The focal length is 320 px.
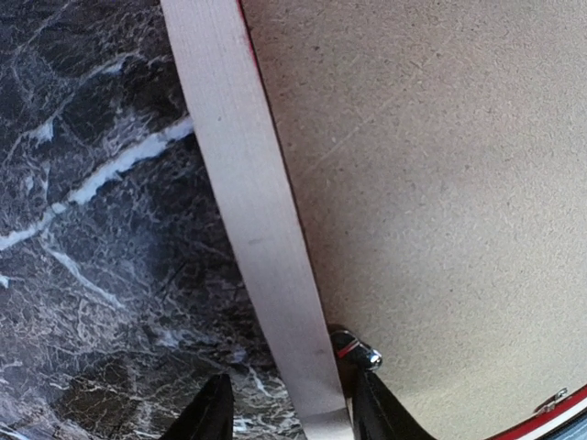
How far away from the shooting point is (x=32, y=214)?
3.39 inches

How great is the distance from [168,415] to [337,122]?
136 mm

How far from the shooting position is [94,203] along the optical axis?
8.5cm

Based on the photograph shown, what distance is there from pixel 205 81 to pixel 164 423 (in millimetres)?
142

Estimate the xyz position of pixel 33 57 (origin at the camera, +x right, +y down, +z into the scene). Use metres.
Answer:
(-0.081, -0.053, 0.069)

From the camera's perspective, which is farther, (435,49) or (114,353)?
(114,353)

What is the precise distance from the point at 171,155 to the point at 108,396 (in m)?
0.116

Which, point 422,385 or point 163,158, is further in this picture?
point 422,385

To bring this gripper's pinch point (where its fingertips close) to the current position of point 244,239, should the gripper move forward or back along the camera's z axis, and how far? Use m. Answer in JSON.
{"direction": "back", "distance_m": 0.020}

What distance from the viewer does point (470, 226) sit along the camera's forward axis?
8.3 cm

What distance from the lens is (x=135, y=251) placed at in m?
0.090

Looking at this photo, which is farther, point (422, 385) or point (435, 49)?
point (422, 385)

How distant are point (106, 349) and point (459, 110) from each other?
0.147 m

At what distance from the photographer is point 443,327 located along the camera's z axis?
9.4 cm

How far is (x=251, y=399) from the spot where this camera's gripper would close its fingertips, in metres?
0.030

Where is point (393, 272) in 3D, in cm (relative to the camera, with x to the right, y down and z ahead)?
(3.2, 1.5, 8.7)

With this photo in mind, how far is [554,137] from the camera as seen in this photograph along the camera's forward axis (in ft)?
0.241

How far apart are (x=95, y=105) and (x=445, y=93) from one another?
0.098 meters

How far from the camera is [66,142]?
0.259 feet

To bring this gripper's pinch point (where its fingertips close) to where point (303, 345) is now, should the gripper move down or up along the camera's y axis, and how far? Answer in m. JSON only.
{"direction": "up", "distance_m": 0.021}

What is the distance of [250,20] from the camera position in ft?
0.223

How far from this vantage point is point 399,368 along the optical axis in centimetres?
9.9

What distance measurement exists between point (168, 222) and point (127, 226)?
14 millimetres

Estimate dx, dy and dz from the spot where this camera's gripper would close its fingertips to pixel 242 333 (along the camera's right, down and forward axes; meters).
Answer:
(-0.017, -0.017, 0.008)

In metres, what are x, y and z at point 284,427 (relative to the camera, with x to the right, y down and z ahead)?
(0.000, 0.091, 0.118)
